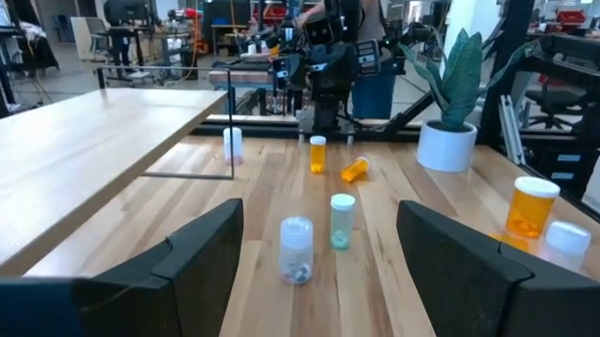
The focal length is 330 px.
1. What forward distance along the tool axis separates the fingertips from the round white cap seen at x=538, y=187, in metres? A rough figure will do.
Projected onto the approach axis, the distance from the fingertips to the round white cap seen at x=538, y=187 comes to 0.26 metres.
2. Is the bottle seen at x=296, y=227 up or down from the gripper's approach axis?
In gripper coordinates, pointing straight at the bottle seen at x=296, y=227 requires the gripper to move down.
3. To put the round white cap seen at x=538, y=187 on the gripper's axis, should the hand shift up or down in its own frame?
In gripper coordinates, the vertical direction toward the round white cap seen at x=538, y=187 is down.
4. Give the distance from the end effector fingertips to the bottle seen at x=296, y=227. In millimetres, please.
The gap between the jaw tips and the bottle seen at x=296, y=227 is about 221 millimetres.
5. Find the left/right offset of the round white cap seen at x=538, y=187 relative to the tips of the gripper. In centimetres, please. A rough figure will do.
Relative to the jaws, the side-to-side position of the round white cap seen at x=538, y=187 is 28 centimetres right.
